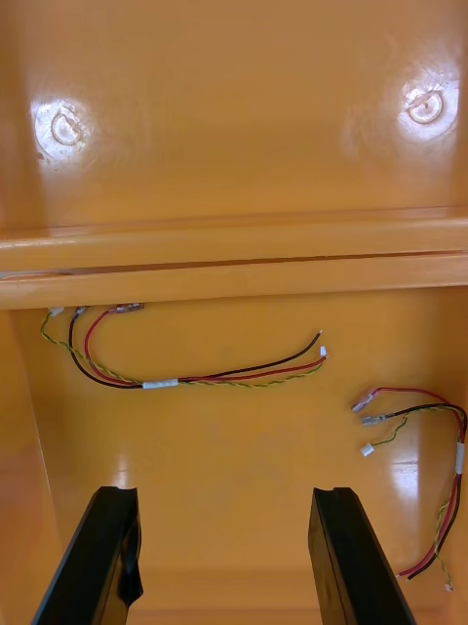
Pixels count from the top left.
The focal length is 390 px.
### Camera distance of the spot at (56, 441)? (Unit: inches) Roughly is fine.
That's 11 in.

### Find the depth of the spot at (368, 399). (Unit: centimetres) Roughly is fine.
I'd estimate 26 cm.

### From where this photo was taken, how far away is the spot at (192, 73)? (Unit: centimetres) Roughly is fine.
Somewhere near 22 cm.

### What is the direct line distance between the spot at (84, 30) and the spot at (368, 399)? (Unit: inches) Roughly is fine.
I get 11 in.

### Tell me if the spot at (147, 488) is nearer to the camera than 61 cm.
Yep

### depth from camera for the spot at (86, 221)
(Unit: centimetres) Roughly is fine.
It's about 24 cm away.

